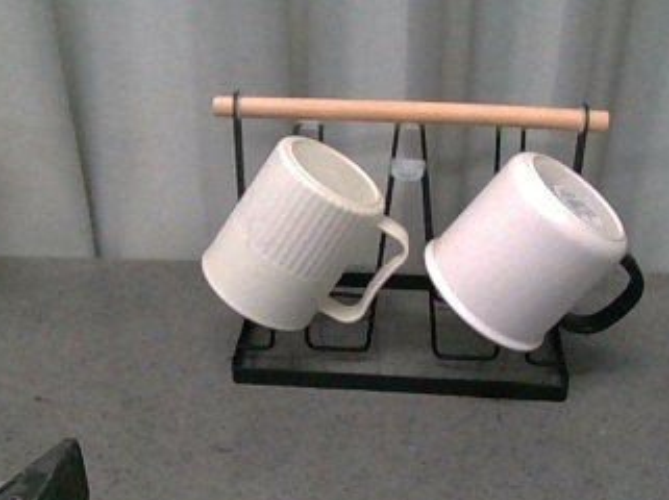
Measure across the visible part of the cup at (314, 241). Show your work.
Actual size ≈ 11.5 cm
Opposite edges: (259, 324), (362, 170)
Size in pixels = √((362 − 259)² + (324 − 170)²) = 185 px
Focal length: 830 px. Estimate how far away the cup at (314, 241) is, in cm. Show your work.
Distance from the camera = focal length × actual size ÷ size in pixels = 830 × 11.5 ÷ 185 = 51.6 cm
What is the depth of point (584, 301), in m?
0.592
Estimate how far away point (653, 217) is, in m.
0.693
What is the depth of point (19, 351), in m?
0.596
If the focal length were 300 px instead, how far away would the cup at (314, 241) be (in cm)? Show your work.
Distance from the camera = focal length × actual size ÷ size in pixels = 300 × 11.5 ÷ 185 = 18.6 cm
